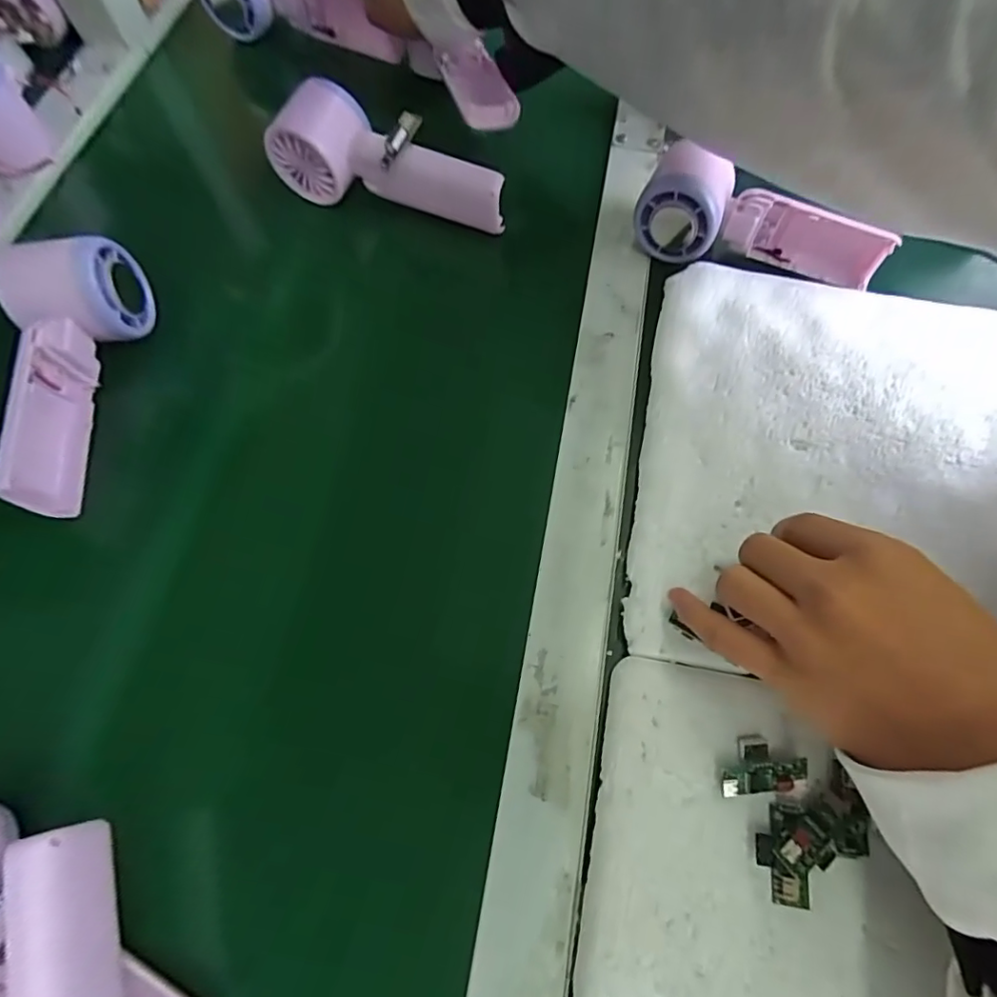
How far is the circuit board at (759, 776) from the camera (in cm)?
24.3
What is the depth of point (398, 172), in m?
0.36
